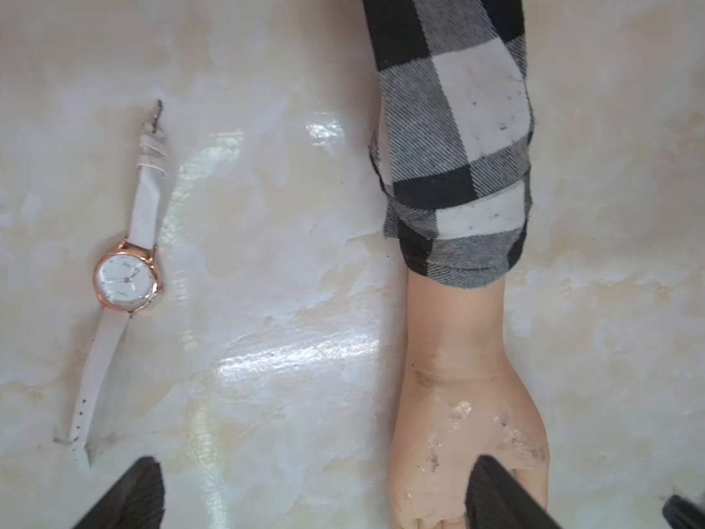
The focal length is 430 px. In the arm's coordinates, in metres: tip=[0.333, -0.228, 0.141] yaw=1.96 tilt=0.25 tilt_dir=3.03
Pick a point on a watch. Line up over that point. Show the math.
Watch: at (126, 270)
Where the gripper would land: (291, 279)
Error right in the picture: about -0.079 m
Error up in the picture: about 0.008 m
Picture right, in the arm's axes = (cos(yaw), sin(yaw)) = (cos(1.96), sin(1.96)) = (-0.379, 0.925)
Picture up, in the arm's axes = (-sin(yaw), cos(yaw)) = (-0.925, -0.379)
Move = error right * picture right + error up * picture up = -0.079 * (-0.379, 0.925) + 0.008 * (-0.925, -0.379) = (0.023, -0.076) m
Goal = tip + move = (0.333, -0.228) + (0.023, -0.076) = (0.356, -0.304) m
Length of the move = sqrt(0.023^2 + (-0.076)^2) = 0.079 m
Lined up before moving (within 0.02 m)? 0.079 >= 0.02, so no
